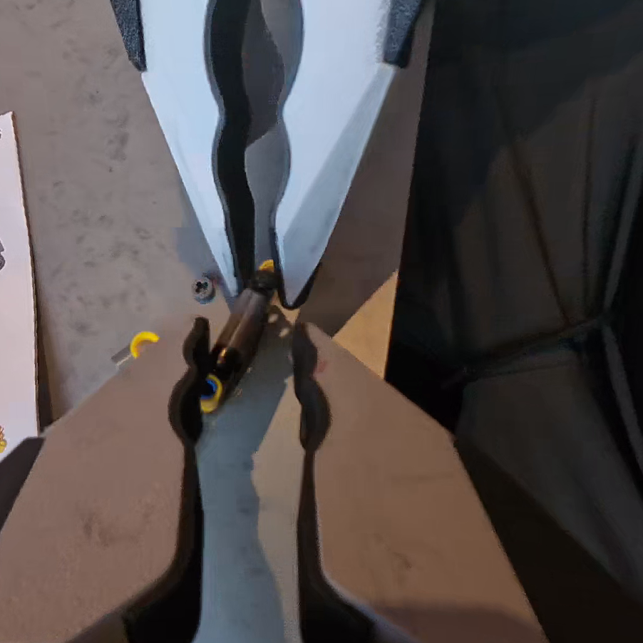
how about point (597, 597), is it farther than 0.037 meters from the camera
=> Yes.
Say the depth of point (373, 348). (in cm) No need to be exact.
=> 19
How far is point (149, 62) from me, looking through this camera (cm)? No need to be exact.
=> 15
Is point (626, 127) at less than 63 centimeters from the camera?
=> Yes.
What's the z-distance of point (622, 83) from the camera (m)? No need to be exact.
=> 0.30
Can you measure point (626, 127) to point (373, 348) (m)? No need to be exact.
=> 0.19
